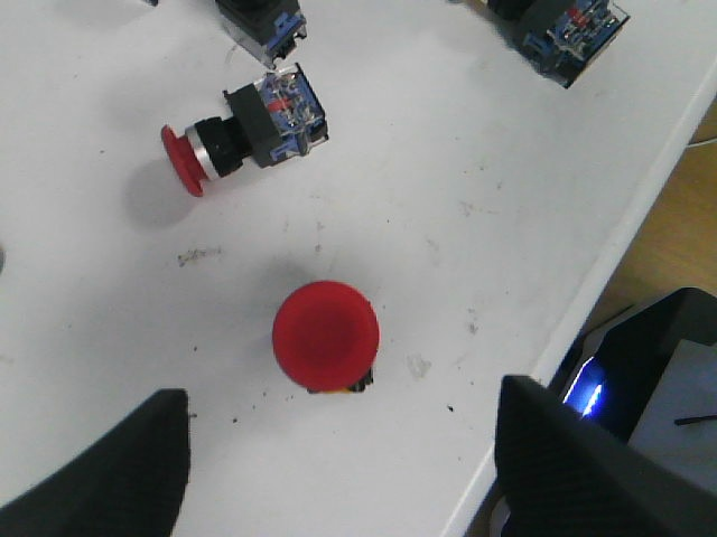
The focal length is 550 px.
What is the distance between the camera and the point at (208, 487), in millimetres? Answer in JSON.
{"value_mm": 278}
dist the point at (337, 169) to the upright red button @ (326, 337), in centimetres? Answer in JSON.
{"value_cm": 13.7}
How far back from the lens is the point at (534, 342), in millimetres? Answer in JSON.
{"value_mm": 285}
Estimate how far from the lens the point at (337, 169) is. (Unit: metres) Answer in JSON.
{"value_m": 0.307}
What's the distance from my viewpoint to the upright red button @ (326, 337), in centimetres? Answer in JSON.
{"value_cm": 19.2}
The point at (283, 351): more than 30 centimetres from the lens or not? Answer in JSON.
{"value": false}
